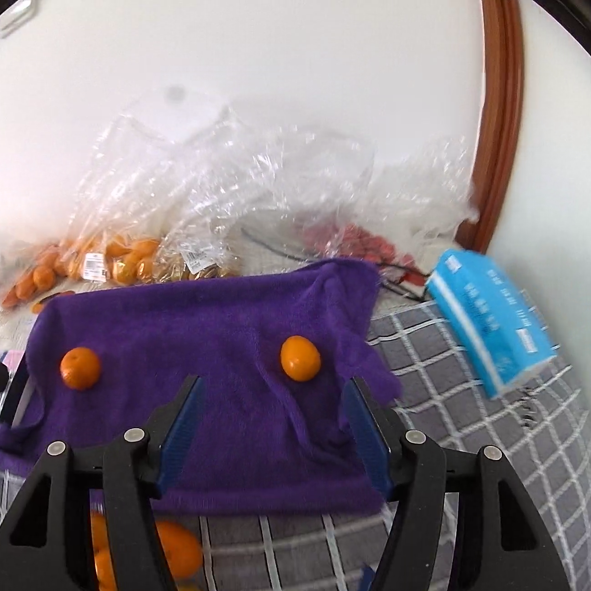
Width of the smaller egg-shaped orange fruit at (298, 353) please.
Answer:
37 mm
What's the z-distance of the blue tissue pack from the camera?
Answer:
175 mm
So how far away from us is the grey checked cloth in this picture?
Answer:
134 mm
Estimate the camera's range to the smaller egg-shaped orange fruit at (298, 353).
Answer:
217 mm
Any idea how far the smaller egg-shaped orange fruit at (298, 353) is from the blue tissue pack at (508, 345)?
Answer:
185 mm
